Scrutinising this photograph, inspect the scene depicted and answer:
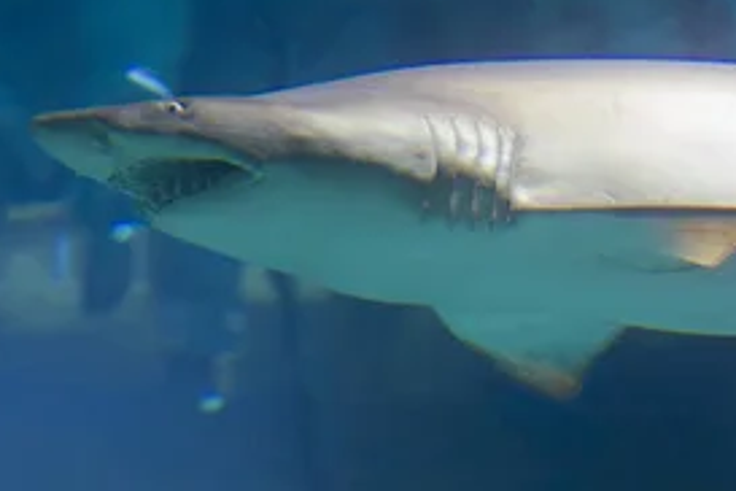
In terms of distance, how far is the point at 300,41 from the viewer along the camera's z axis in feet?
22.7

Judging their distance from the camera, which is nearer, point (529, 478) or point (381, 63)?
point (381, 63)

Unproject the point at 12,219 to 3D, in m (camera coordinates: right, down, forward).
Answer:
(-2.19, -0.15, 7.91)

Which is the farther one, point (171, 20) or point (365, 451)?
point (365, 451)

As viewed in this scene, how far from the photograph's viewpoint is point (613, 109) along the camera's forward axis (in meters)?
3.01

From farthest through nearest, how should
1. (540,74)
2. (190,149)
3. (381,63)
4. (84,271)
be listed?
(84,271) > (381,63) > (540,74) > (190,149)

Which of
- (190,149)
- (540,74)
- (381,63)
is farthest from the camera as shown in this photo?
(381,63)

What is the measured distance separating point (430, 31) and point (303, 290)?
6.21 ft

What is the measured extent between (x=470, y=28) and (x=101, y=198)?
98.7 inches

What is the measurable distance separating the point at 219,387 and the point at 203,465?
40.2 inches

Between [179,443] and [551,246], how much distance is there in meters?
6.63

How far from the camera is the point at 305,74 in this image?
272 inches

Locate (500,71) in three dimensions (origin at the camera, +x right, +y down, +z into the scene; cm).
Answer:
(31, -41, 308)

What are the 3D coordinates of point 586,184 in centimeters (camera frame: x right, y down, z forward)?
(48, -13, 291)

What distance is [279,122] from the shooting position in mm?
2605

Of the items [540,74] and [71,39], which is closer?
[540,74]

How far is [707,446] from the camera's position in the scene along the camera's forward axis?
8.30m

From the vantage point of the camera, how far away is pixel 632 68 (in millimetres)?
3166

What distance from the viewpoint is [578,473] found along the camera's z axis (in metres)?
8.45

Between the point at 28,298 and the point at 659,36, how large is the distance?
425 cm

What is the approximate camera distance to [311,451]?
854 cm

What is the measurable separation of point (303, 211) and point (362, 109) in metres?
0.25

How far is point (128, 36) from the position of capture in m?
7.13
